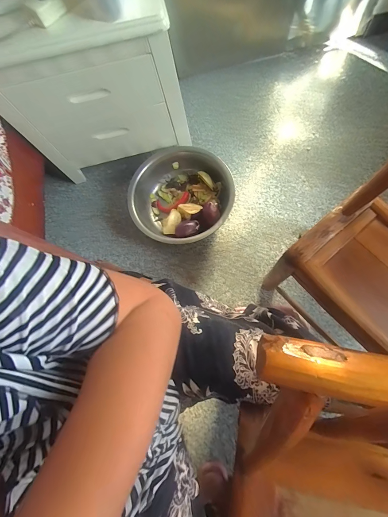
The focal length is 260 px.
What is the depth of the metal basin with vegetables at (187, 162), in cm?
88.8
